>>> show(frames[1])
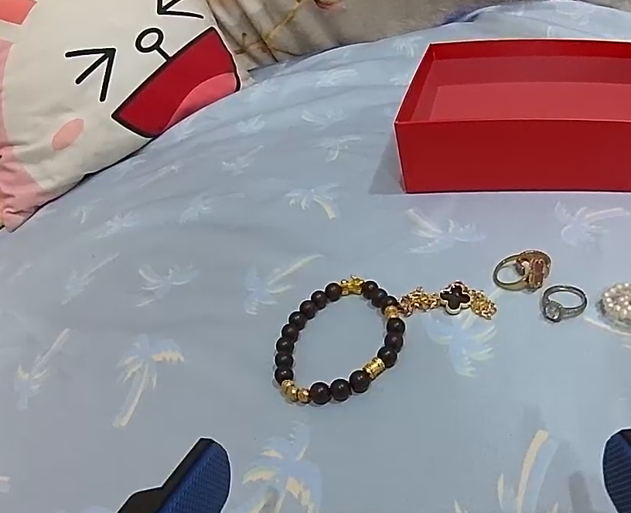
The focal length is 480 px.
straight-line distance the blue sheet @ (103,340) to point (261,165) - 20.8 cm
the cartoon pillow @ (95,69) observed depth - 48.3 cm
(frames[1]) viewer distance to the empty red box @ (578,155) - 24.6 cm
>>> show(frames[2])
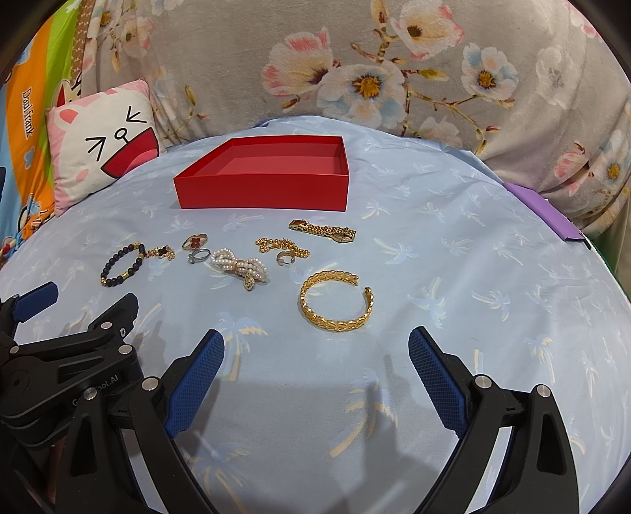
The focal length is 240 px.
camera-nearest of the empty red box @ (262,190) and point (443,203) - the empty red box @ (262,190)
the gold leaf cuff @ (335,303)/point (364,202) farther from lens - point (364,202)
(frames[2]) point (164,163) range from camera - 46.8 cm
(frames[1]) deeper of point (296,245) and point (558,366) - point (296,245)
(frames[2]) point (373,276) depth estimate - 21.8 cm
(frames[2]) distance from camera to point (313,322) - 17.5 cm
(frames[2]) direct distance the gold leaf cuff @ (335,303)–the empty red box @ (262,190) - 18.0 cm
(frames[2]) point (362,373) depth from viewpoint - 14.6 cm
